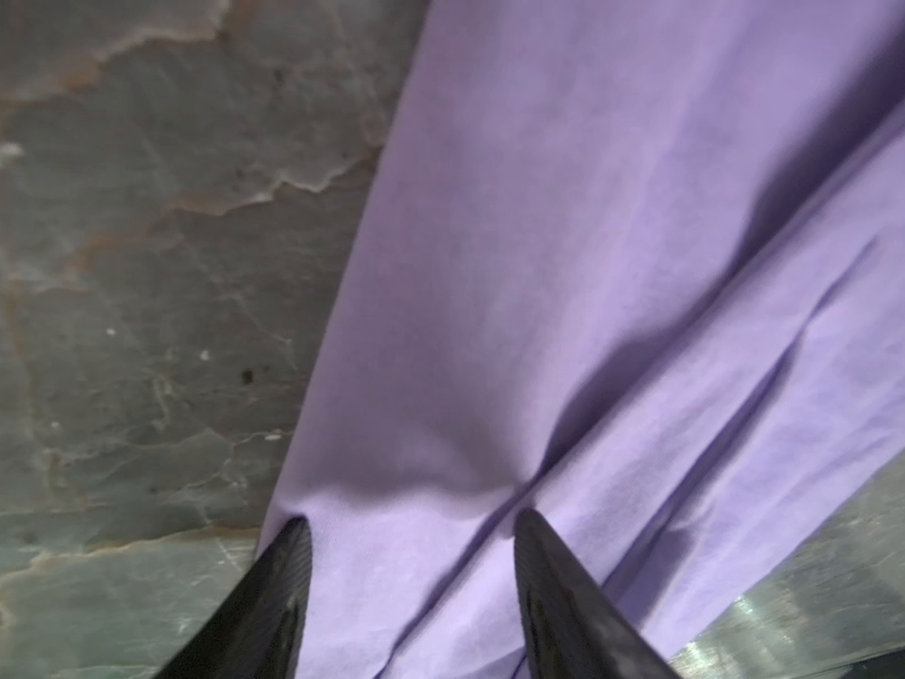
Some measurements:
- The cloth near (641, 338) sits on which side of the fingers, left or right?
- Right
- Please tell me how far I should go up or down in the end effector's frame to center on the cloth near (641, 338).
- Up by 4.9 cm
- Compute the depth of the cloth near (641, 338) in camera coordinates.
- 7.9 cm
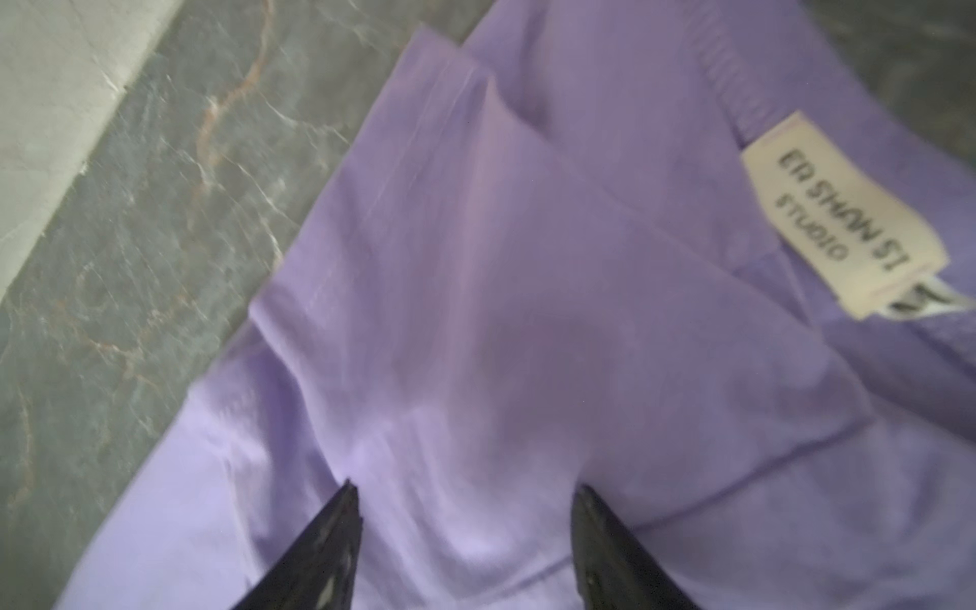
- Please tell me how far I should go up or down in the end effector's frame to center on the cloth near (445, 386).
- Up by 1.8 cm
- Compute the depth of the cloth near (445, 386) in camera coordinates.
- 10.7 cm
